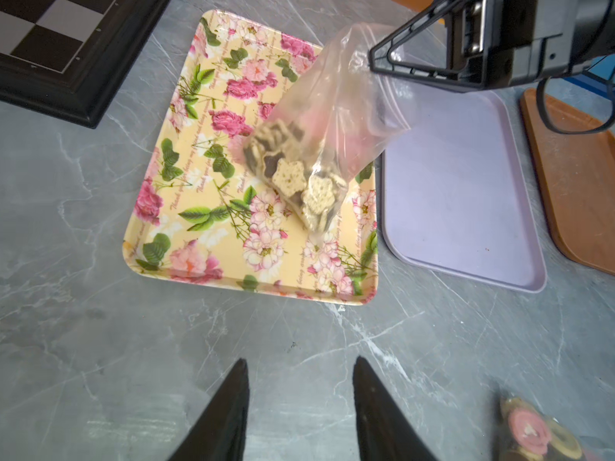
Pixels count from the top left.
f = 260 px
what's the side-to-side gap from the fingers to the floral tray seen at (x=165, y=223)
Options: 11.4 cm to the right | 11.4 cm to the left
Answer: 11.4 cm to the left
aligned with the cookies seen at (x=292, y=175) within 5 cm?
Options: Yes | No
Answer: Yes
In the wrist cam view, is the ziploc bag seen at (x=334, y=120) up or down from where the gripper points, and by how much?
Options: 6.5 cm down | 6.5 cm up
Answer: 6.5 cm up
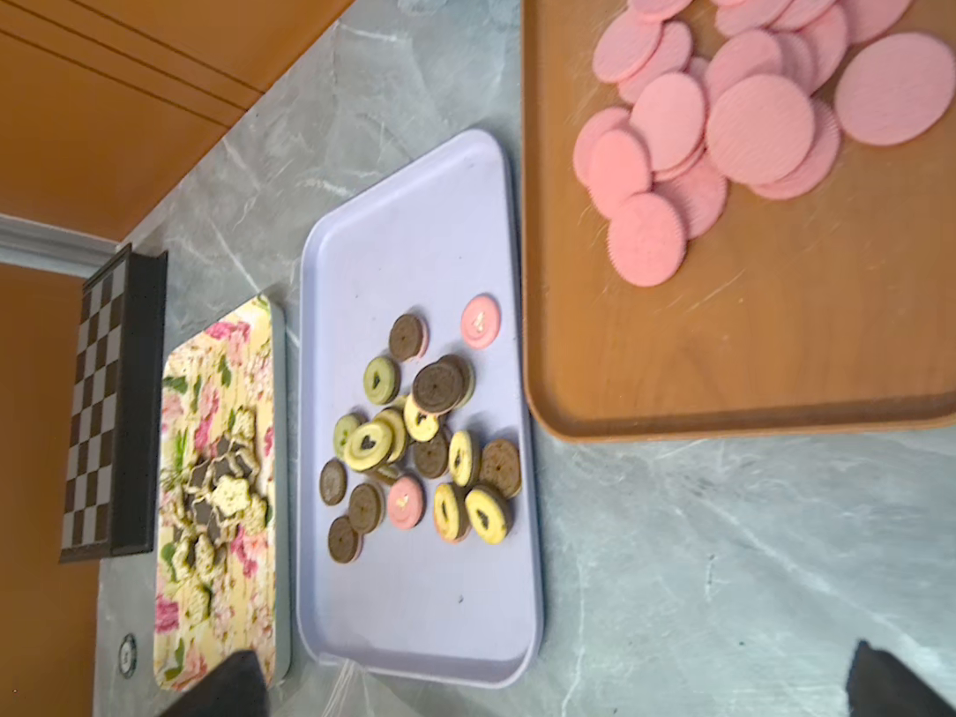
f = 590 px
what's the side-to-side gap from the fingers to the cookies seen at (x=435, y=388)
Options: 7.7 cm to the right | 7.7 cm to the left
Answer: 7.7 cm to the left
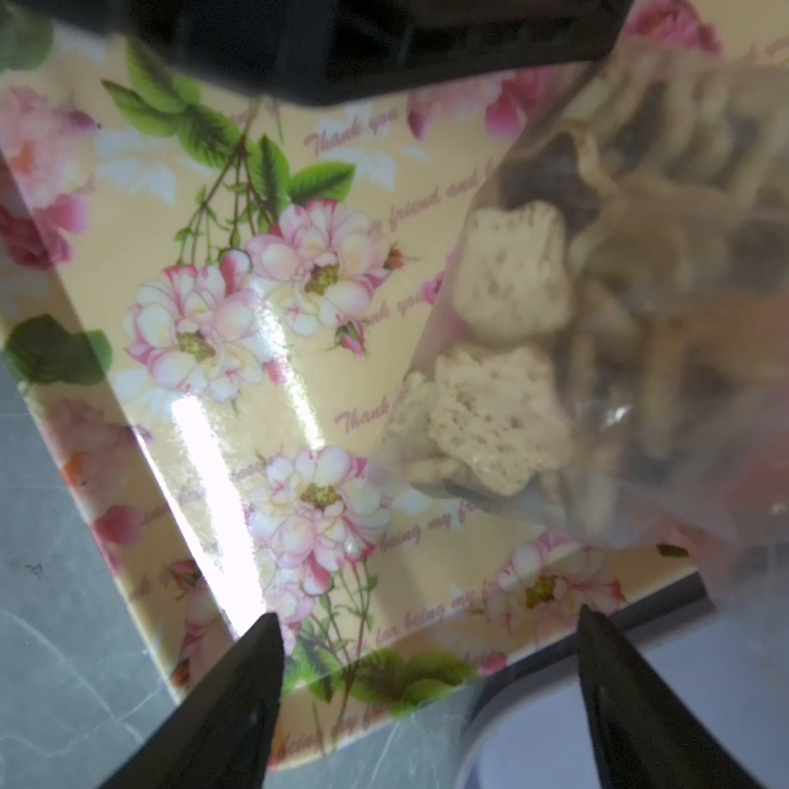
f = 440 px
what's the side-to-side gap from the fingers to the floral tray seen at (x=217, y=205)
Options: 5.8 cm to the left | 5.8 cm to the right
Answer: 5.8 cm to the left
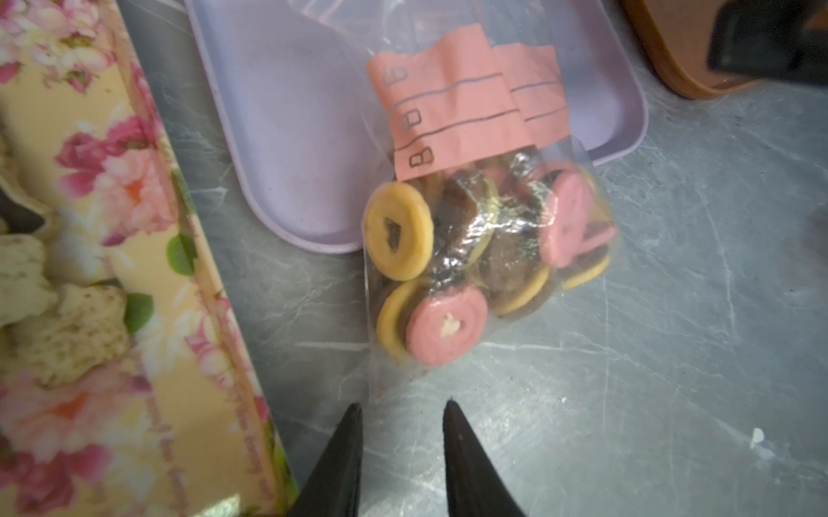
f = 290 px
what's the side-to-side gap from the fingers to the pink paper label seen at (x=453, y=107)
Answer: 1.5 cm to the right
